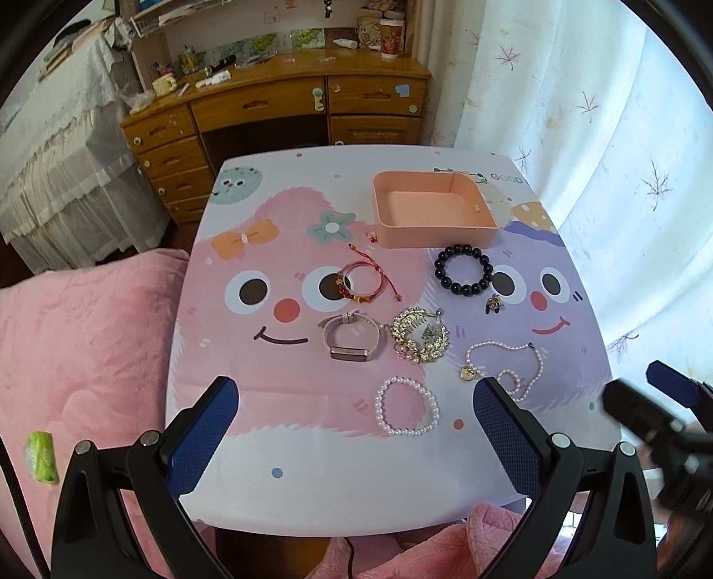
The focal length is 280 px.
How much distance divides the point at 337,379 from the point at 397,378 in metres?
0.068

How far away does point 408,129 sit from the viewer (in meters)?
0.898

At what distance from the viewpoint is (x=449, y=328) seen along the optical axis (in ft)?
1.111

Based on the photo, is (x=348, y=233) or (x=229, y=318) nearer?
(x=229, y=318)

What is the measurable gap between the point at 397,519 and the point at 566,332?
349mm

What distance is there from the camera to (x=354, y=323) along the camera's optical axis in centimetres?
34.2

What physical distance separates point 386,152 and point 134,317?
65.7cm

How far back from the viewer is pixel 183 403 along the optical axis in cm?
28.2

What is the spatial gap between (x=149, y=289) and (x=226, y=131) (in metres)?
0.819

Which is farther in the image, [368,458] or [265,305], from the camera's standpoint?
[265,305]

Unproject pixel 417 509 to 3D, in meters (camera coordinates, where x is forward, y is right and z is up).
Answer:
(0.231, 0.068, -0.240)

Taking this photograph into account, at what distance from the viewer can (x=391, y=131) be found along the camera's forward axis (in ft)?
2.979

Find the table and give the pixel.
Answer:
(309, 483)

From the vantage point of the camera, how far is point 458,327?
1.114 feet

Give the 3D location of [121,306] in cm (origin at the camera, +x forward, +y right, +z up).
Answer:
(48.0, -54.9, -3.3)

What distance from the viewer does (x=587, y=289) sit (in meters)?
0.369

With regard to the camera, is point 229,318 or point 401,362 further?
point 229,318

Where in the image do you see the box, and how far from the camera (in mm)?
(434, 229), 365 mm

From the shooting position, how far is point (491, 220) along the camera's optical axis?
376 millimetres
